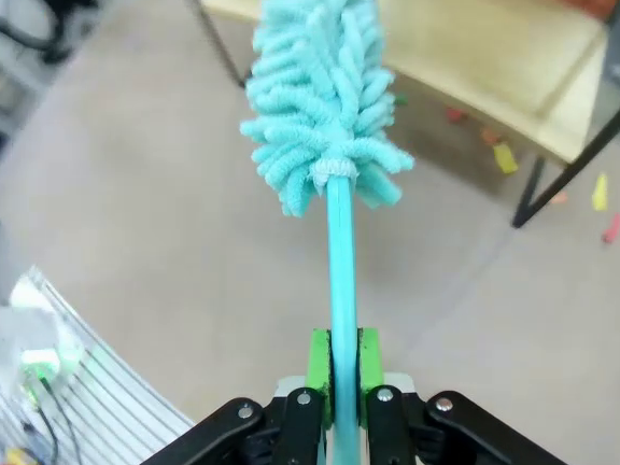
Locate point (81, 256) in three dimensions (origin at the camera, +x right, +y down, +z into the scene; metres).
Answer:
(-0.348, 0.035, 0.529)

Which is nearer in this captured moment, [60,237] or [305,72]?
[305,72]

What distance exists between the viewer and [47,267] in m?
0.542

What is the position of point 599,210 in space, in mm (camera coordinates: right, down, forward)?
(334, -27, 369)

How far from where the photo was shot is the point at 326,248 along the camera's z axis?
0.441 metres

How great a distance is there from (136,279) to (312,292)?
0.806 feet

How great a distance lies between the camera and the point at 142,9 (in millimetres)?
657

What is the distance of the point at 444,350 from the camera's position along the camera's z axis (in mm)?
381

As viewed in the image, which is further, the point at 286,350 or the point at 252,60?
the point at 252,60

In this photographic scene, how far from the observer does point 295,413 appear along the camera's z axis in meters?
0.094

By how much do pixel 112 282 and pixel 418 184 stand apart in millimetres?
424

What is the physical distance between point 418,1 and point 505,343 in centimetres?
34.9

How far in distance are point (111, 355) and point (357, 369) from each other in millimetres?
478

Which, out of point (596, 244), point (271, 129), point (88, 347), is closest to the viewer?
point (271, 129)

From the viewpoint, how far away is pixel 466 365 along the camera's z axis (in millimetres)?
371

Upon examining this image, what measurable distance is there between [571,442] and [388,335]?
249 millimetres

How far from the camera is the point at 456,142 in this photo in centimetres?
43.3

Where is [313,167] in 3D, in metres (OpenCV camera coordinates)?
(0.001, -0.025, 0.150)

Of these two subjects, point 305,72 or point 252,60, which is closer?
point 305,72

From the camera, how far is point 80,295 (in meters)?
0.511

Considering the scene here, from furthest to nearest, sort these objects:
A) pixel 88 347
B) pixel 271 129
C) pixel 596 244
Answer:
pixel 88 347
pixel 596 244
pixel 271 129

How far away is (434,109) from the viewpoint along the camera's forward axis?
45.1cm

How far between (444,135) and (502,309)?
0.211 m
